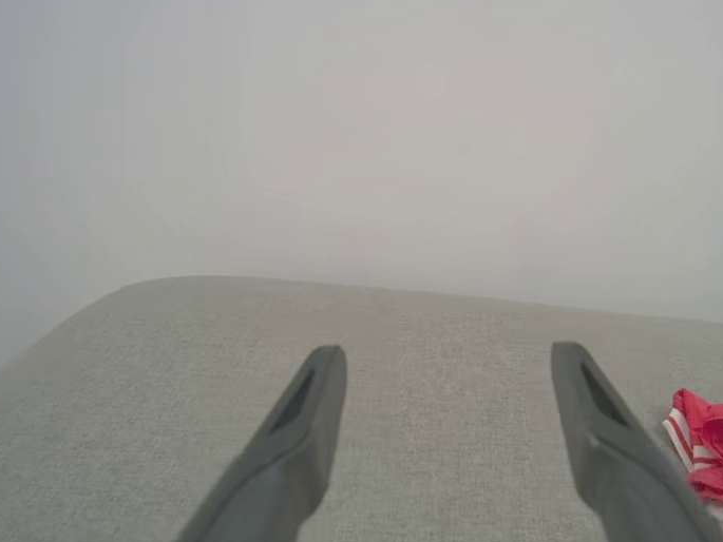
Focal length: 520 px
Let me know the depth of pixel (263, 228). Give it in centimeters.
around 69.2 centimeters
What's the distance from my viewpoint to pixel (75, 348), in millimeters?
around 417 millimeters
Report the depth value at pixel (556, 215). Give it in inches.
around 24.7 inches
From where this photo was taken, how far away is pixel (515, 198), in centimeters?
around 62.6 centimeters
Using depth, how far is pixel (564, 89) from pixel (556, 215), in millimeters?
around 153 millimeters
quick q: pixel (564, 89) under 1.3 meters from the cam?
yes
